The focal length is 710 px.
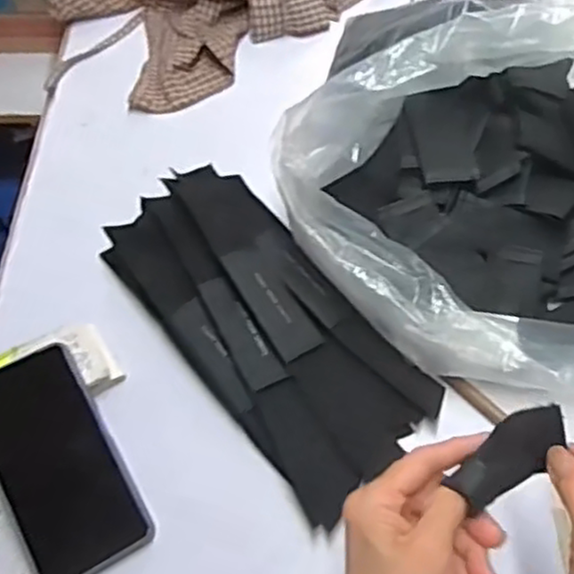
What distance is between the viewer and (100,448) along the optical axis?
566mm

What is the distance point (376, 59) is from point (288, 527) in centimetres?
35.7

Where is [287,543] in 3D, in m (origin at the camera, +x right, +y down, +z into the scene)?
(0.005, 0.182, 0.521)

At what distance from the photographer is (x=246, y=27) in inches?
31.43

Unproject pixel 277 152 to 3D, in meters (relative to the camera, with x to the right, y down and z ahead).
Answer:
(-0.004, -0.109, 0.579)

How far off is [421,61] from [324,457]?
310 mm

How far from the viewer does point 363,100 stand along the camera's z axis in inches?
22.49

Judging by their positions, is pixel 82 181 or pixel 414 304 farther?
pixel 82 181

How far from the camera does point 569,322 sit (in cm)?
58.1

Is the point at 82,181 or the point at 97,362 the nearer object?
the point at 97,362

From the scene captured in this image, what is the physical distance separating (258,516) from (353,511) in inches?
7.33

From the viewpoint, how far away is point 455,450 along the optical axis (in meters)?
0.384

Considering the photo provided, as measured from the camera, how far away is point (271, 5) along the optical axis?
78.0 centimetres

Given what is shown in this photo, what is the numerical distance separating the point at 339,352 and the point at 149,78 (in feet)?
1.241

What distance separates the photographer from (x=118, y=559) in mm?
528

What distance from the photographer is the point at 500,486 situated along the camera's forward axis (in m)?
0.382

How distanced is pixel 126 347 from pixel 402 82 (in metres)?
0.307

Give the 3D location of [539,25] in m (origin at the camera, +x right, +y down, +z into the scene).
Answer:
(0.197, -0.204, 0.520)

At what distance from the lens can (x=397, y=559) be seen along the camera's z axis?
348 millimetres

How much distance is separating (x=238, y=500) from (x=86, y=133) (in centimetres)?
41.2
